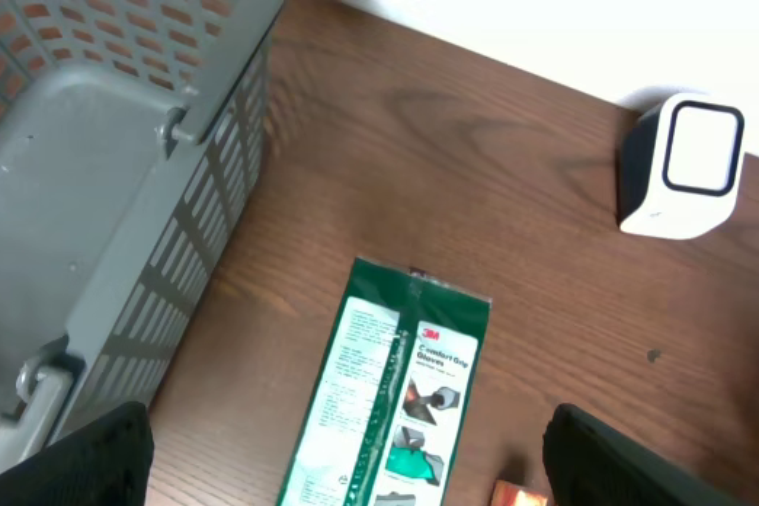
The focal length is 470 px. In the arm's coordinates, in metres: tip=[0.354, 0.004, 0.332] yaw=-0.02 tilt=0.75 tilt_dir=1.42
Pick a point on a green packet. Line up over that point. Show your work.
Green packet: at (388, 400)
Where the gripper would land: (298, 405)
Offset right in the picture ≈ 0.080 m
Offset up in the picture ≈ 0.005 m
Picture right, in the arm's axes = (cos(yaw), sin(yaw)) = (cos(-0.02), sin(-0.02)) = (1.000, -0.020)
Picture up, in the arm's axes = (-sin(yaw), cos(yaw)) = (0.020, 1.000)
Move = offset right * picture right + offset up * picture up = 0.080 * (1.000, -0.020) + 0.005 * (0.020, 1.000) = (0.080, 0.003) m
Goal = tip + move = (0.354, 0.004) + (0.080, 0.003) = (0.434, 0.007) m
Distance to move = sqrt(0.080^2 + 0.003^2) = 0.080 m
Lined up already (within 0.02 m)? 0.080 >= 0.02, so no
